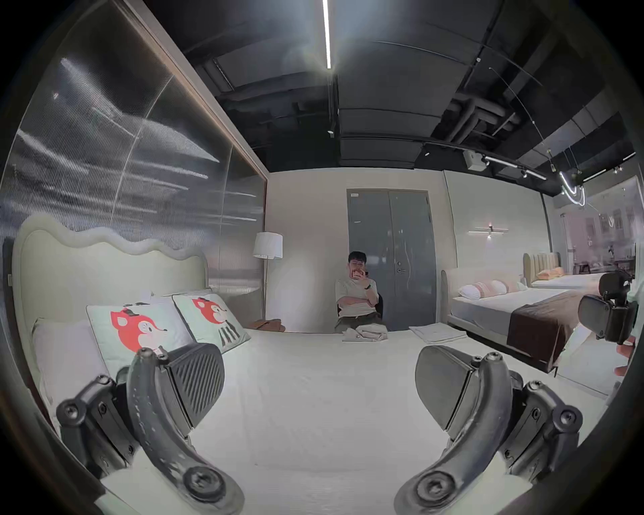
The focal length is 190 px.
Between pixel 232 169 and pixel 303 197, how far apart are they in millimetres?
1324

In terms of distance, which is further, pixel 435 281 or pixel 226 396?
pixel 435 281

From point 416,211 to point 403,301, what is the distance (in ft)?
4.940

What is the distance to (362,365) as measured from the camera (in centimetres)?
79.0

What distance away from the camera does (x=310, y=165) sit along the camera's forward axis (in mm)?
3133

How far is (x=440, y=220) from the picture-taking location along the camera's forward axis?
2842 mm

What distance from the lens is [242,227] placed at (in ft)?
7.611

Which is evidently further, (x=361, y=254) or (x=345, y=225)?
(x=345, y=225)

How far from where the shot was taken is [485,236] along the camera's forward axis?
8.865ft

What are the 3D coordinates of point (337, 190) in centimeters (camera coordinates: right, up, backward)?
(25.3, 110.5, -303.8)

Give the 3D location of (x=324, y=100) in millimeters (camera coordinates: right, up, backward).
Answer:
(34, 2441, -2300)

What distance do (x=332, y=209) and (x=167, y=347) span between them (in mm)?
2840

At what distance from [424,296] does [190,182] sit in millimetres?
3407

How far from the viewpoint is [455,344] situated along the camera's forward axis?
33.22 inches

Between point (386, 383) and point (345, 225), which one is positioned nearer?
point (386, 383)

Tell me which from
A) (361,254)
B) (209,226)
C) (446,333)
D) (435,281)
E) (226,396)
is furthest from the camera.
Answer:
(435,281)

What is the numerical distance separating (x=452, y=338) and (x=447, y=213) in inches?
105.98

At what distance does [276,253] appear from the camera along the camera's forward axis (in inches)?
90.25

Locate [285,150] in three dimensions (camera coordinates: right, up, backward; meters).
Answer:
(-0.704, 2.036, -3.219)

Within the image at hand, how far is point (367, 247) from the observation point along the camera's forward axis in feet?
9.575

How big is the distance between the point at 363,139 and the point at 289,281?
2404 millimetres

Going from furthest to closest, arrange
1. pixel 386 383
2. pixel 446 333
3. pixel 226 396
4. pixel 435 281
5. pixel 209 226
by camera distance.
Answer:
pixel 435 281
pixel 209 226
pixel 446 333
pixel 386 383
pixel 226 396

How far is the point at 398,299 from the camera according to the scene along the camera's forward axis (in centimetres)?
280.8
